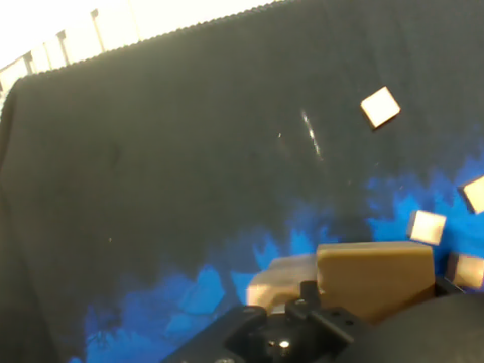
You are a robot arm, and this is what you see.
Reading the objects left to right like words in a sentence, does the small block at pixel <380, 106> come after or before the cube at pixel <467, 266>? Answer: before
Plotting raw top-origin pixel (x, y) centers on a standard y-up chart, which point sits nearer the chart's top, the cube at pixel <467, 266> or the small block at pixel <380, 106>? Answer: the cube
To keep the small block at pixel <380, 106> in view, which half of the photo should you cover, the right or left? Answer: left
